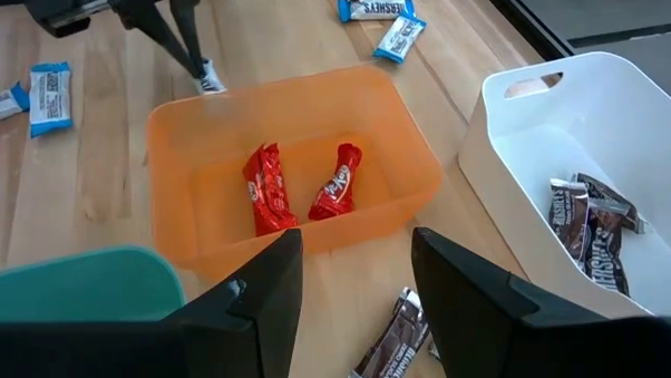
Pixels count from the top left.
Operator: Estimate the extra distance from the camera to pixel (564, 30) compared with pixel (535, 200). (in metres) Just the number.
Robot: 1.571
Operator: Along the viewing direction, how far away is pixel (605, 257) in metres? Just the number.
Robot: 0.267
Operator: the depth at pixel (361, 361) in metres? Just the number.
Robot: 0.230
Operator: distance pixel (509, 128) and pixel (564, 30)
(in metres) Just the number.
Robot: 2.014
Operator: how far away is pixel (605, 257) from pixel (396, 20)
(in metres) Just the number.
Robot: 0.310
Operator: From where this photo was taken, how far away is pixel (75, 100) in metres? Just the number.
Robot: 0.346
